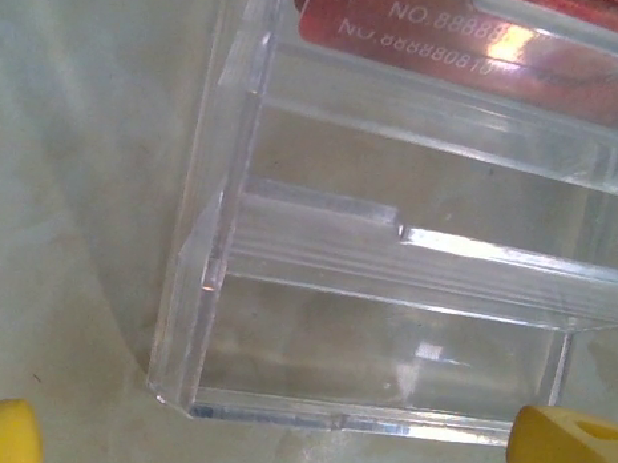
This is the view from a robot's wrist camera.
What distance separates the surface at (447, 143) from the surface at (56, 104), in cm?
8.8 centimetres
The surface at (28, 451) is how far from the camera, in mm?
88 millimetres
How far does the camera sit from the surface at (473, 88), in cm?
9.4 centimetres
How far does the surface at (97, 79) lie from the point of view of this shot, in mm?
106 millimetres
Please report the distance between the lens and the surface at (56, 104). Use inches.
4.1 inches
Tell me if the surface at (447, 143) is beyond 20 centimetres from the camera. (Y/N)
N
